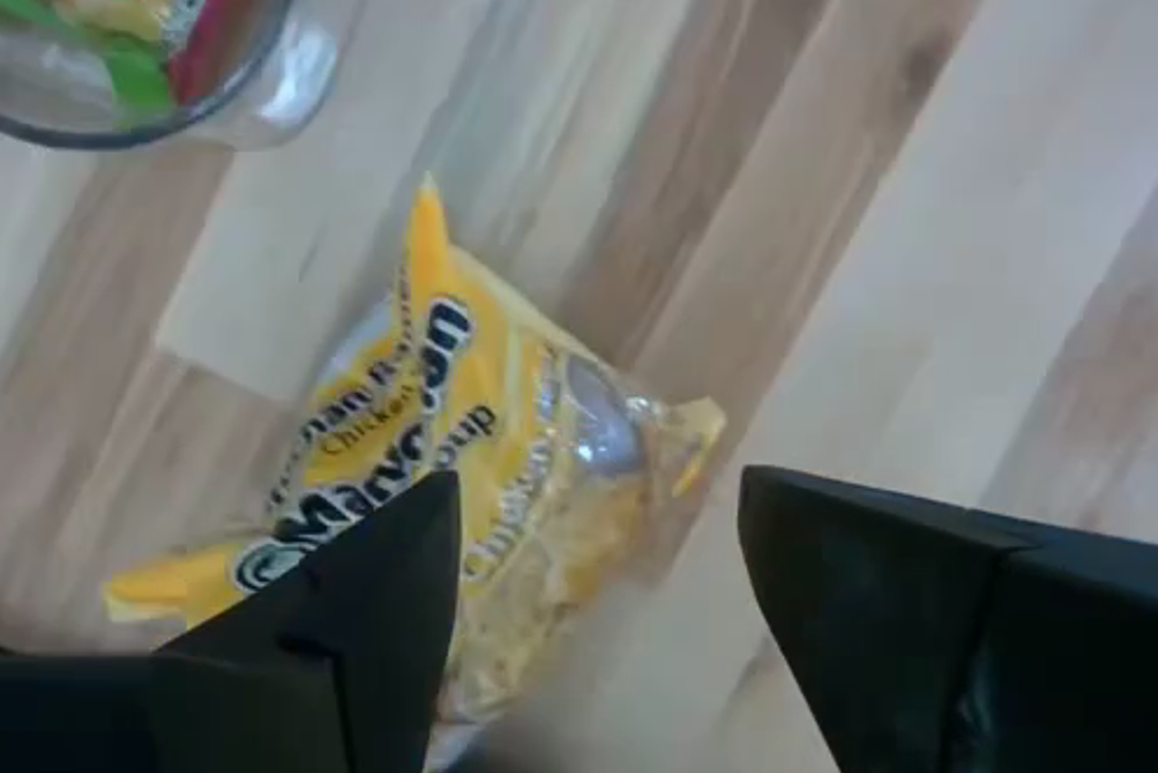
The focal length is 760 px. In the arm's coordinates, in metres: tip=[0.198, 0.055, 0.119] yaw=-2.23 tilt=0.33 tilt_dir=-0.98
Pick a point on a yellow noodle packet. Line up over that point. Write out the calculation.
Yellow noodle packet: pixel (505, 465)
Spot straight below the gripper: (540, 444)
Gap right in the picture ≈ -0.009 m
Gap up in the picture ≈ -0.005 m
Picture right, in the arm's axes = (cos(yaw), sin(yaw)) = (cos(-2.23), sin(-2.23)) = (-0.612, -0.790)
Picture up, in the arm's axes = (-sin(yaw), cos(yaw)) = (0.790, -0.612)
Move = gap right × picture right + gap up × picture up = -0.009 × (-0.612, -0.790) + (-0.005) × (0.790, -0.612) = (0.002, 0.010) m
Target = tip + move = (0.198, 0.055) + (0.002, 0.010) = (0.200, 0.065) m
Distance to move = √(0.002² + 0.010²) = 0.010 m
Lined up already (within 0.02 m)? 0.010 < 0.02, so yes
